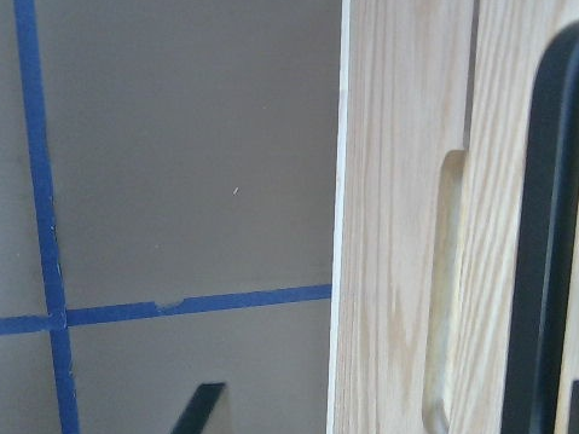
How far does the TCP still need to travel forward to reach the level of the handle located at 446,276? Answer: about 3 in
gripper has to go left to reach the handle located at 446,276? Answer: no
